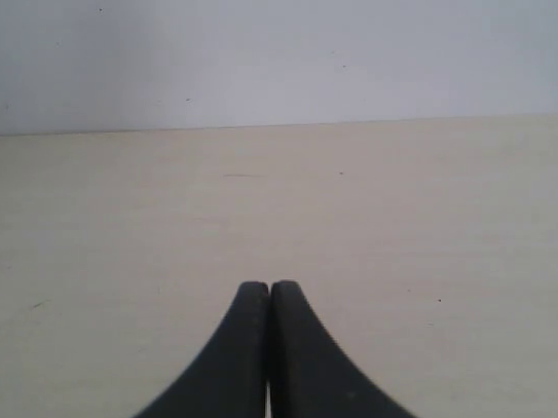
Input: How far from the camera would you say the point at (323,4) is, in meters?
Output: Approximately 0.606 m.
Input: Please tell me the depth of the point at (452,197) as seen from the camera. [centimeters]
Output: Approximately 53.3 cm.
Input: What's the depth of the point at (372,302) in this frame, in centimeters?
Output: Approximately 40.5 cm.
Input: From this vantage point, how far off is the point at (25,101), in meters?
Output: Approximately 0.667 m.
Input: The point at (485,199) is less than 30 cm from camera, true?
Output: No.
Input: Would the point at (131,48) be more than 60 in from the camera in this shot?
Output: No.
